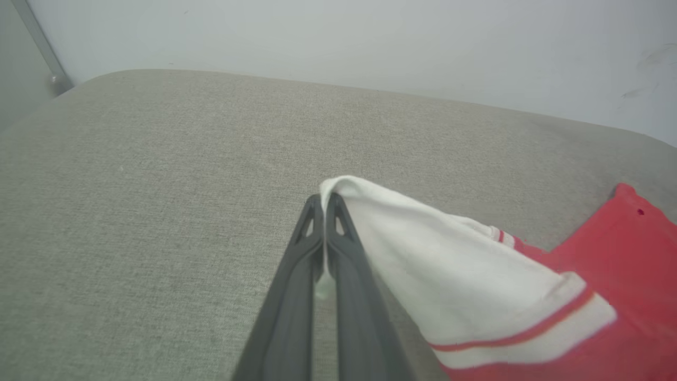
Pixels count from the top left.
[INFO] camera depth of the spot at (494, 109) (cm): 43.2
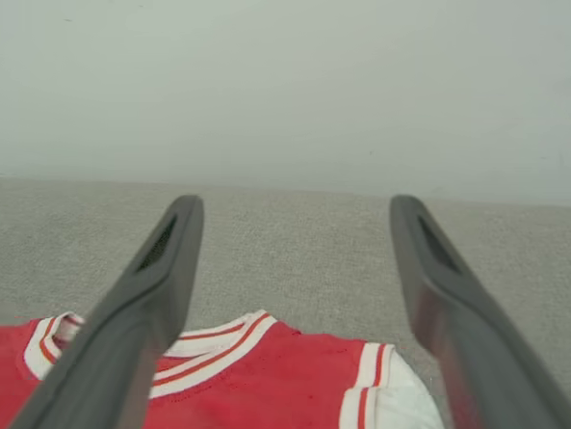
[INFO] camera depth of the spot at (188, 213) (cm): 10.1
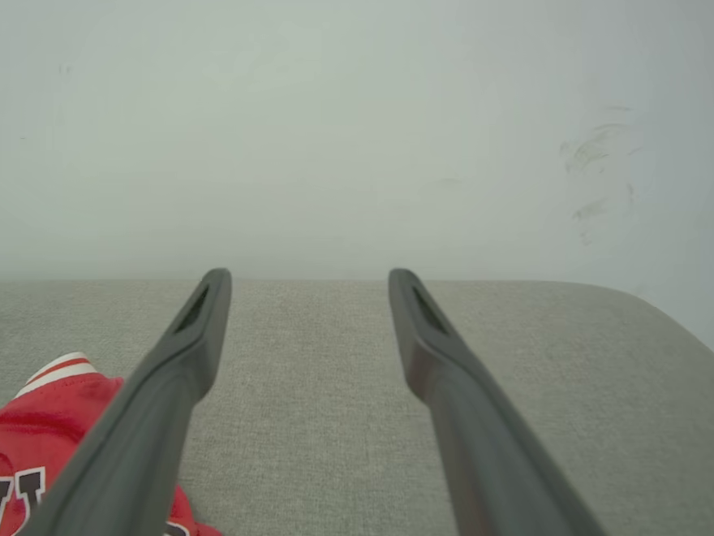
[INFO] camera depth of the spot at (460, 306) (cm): 42.6
